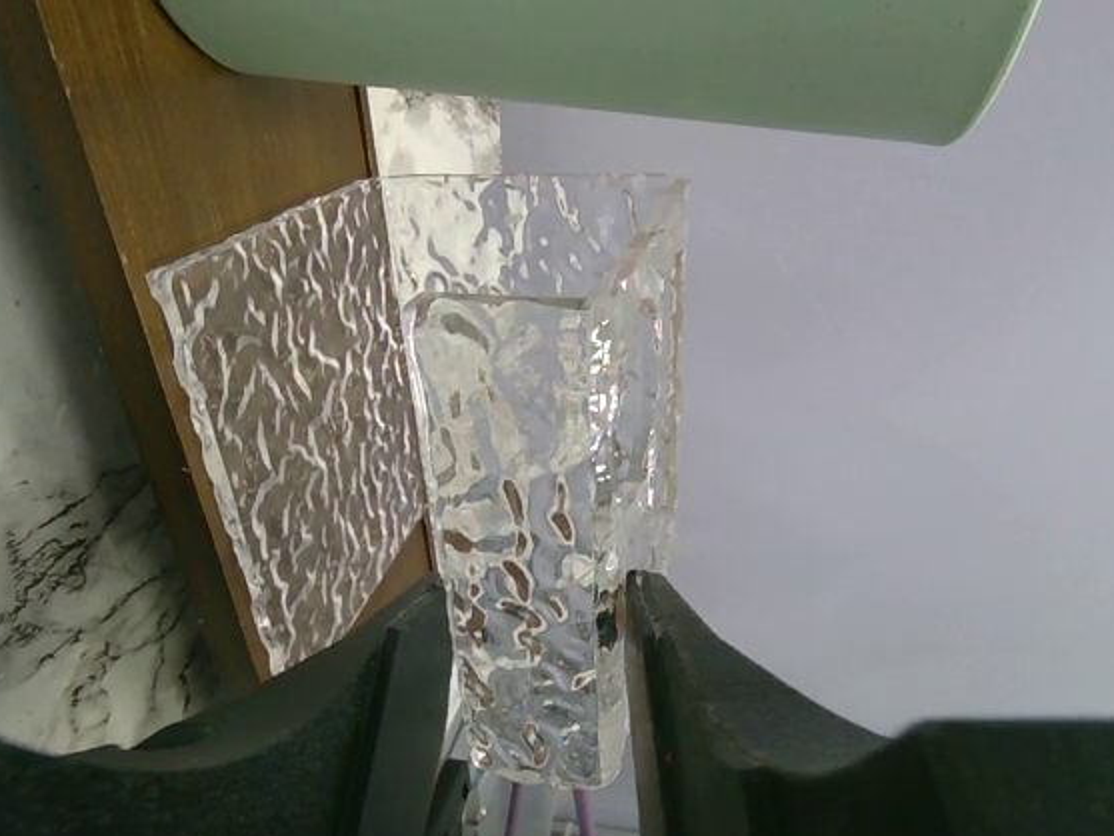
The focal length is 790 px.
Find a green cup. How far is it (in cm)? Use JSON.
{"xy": [861, 69], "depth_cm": 10.8}
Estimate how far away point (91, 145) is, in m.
0.115
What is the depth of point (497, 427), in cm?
11.8
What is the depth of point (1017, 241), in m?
0.422
